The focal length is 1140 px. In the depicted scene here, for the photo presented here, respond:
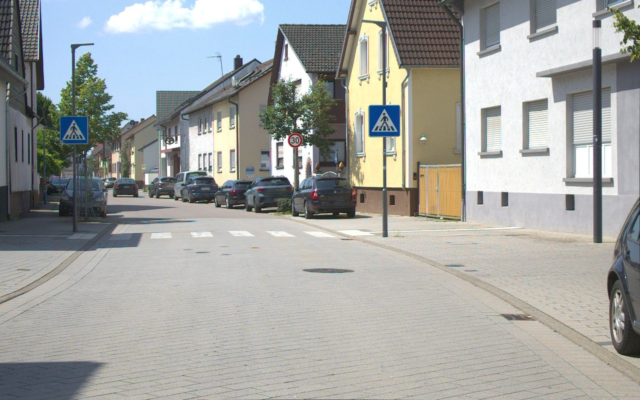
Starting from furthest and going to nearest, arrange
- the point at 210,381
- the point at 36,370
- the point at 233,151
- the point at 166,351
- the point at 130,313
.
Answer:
the point at 233,151 > the point at 130,313 > the point at 166,351 > the point at 36,370 > the point at 210,381

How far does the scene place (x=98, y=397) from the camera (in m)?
7.66

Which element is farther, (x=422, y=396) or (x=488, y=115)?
(x=488, y=115)

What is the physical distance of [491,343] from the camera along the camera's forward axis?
400 inches

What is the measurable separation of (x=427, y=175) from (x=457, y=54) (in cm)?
426

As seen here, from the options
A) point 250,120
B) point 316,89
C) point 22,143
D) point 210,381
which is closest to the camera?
point 210,381

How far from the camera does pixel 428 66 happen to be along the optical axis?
39.0 meters

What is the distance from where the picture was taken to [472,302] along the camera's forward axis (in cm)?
1336

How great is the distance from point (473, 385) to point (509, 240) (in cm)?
1625

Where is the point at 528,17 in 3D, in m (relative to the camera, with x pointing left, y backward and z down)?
(-5.50, -29.88, -4.63)

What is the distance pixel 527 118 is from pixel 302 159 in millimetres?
27638

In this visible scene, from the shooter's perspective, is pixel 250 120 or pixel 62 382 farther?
pixel 250 120

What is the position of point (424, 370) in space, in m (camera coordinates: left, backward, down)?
(-0.82, -8.74, 1.32)

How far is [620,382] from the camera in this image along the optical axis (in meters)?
8.36

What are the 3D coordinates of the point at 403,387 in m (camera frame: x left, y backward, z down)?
(-0.61, -8.11, 1.35)

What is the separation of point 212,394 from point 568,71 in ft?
67.1

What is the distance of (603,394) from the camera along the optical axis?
26.1 ft

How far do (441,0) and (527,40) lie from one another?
1150 centimetres

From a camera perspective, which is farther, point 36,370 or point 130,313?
point 130,313

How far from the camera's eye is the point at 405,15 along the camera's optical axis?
40.1m

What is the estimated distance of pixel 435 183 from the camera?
3851cm

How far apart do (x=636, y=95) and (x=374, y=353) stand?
15679mm

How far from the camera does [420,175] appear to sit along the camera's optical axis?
3912 cm
